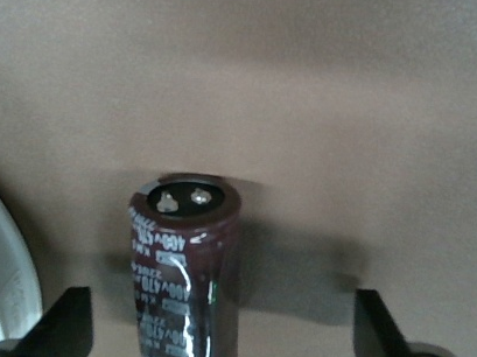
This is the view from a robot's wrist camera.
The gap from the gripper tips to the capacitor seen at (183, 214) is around 6.5 centimetres.
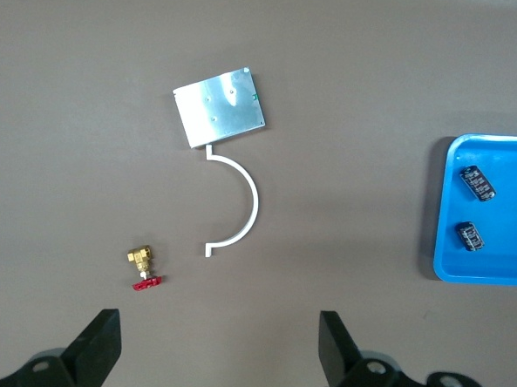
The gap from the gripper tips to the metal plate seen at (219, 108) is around 44.8 centimetres.
